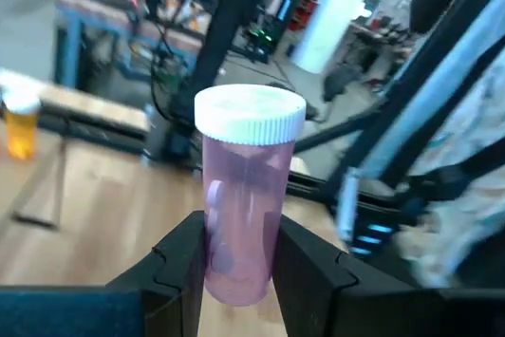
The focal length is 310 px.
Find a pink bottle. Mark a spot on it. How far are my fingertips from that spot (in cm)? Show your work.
Where the fingertips would meet: at (242, 227), depth ~ 11.0 cm
Pink bottle: at (248, 114), depth ~ 7.1 cm
Ahead = object depth - fingertip depth = 7.1 - 11.0 = -3.9 cm
Right of the fingertips ~ -0.2 cm
Down from the fingertips ~ -3.3 cm
Straight-line distance = sqrt(ahead**2 + right**2 + down**2) = sqrt((-3.9)**2 + (-0.2)**2 + (-3.3)**2) = 5.1 cm
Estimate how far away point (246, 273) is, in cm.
9.4
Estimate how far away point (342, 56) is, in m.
5.314
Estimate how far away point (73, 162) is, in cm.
53.1
